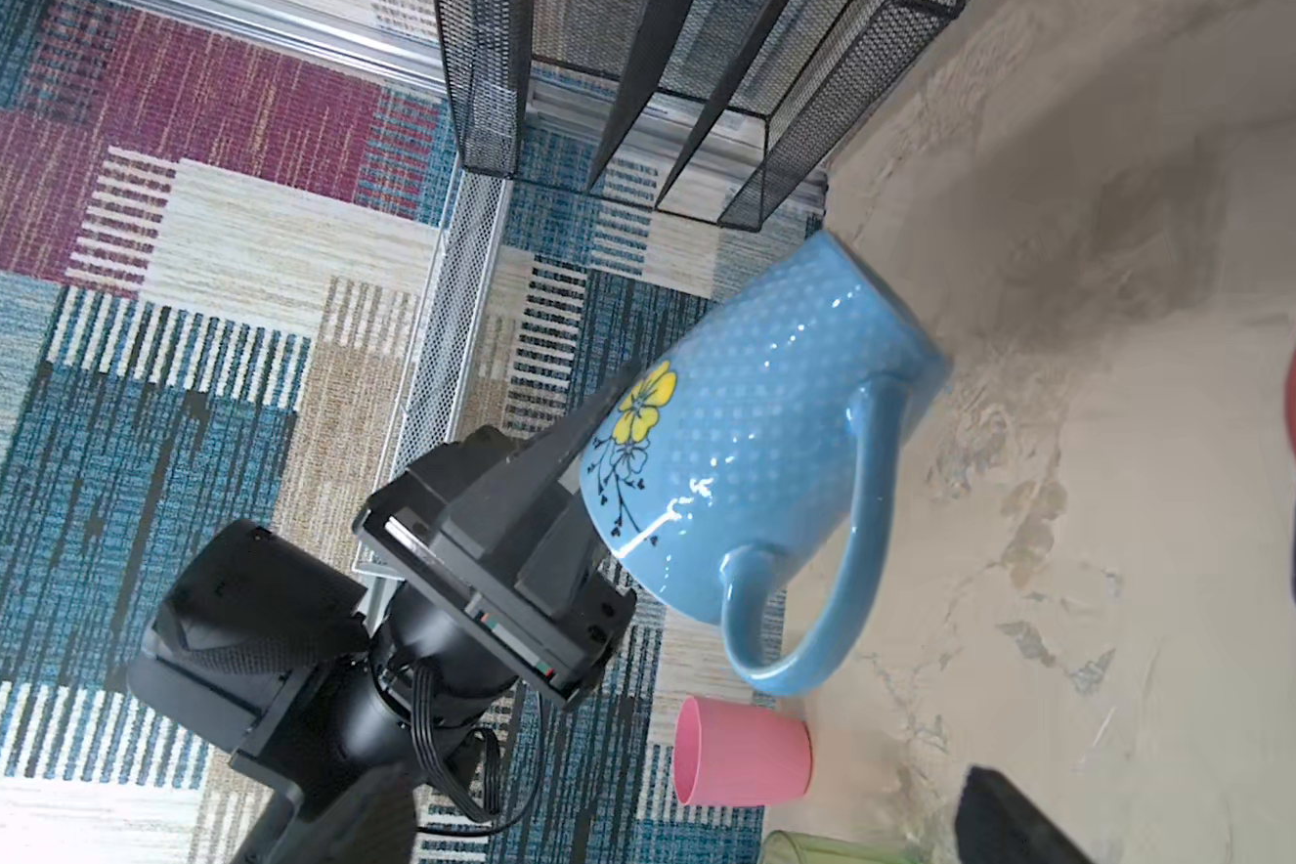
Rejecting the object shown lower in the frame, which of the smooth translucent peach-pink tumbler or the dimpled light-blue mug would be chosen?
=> the dimpled light-blue mug
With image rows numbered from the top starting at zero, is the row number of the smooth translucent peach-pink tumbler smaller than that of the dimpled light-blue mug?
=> no
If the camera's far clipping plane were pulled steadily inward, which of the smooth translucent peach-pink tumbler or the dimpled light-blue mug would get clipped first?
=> the smooth translucent peach-pink tumbler
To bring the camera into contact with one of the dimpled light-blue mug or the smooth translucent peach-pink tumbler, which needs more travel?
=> the smooth translucent peach-pink tumbler
